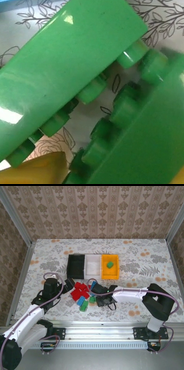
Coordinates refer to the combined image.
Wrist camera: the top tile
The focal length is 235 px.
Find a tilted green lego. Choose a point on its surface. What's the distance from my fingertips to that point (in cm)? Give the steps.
Where the fingertips would meet: pixel (109, 161), depth: about 9.3 cm
Tilted green lego: pixel (153, 156), depth: about 6.4 cm
Ahead = object depth - fingertip depth = 6.4 - 9.3 = -2.9 cm
Right of the fingertips: about 1.2 cm
Down from the fingertips: about -1.3 cm
Straight-line distance = sqrt(ahead^2 + right^2 + down^2) = sqrt((-2.9)^2 + 1.2^2 + (-1.3)^2) = 3.4 cm
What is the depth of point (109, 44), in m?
0.060
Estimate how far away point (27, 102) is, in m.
0.063
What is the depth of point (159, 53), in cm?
6.2
